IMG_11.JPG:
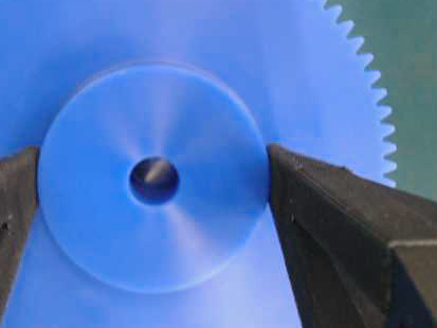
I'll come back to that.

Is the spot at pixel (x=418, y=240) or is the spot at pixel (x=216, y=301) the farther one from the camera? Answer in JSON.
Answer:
{"value": "spot at pixel (x=216, y=301)"}
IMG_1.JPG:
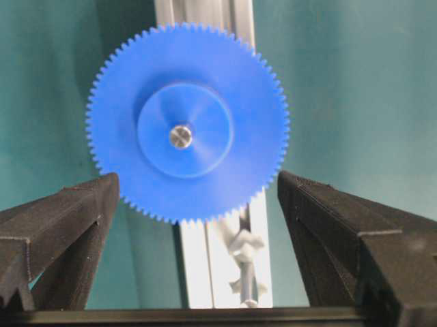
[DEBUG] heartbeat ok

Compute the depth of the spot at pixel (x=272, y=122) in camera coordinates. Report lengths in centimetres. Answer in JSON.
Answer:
{"value_cm": 21.8}
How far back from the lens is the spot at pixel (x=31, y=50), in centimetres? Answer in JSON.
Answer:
{"value_cm": 32.0}
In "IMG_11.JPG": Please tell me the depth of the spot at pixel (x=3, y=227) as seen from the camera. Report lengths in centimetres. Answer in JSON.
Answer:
{"value_cm": 14.7}
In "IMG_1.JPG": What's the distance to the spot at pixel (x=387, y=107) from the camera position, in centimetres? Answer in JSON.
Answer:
{"value_cm": 31.1}
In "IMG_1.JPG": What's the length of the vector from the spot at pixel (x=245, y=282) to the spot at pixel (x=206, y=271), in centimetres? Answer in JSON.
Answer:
{"value_cm": 3.8}
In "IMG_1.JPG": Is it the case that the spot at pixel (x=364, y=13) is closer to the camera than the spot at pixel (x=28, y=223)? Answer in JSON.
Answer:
{"value": false}
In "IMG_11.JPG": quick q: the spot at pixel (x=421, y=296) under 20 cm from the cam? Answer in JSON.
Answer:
{"value": true}
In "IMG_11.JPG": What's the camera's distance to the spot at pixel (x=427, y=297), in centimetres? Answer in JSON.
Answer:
{"value_cm": 9.0}
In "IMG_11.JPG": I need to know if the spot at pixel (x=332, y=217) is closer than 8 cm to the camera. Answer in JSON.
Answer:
{"value": false}
